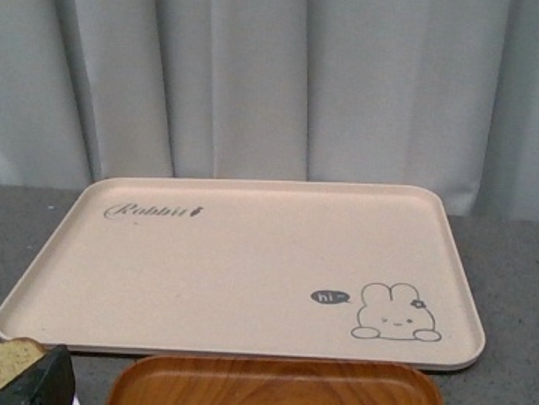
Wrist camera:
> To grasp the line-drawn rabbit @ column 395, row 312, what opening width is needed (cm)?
Around 5.6 cm, I'd say.
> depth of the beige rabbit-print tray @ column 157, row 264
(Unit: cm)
About 55.1 cm from the camera.
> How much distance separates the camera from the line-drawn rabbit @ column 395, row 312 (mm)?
486 mm or so.
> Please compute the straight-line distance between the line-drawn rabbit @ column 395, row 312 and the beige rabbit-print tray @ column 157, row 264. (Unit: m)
About 0.216 m.
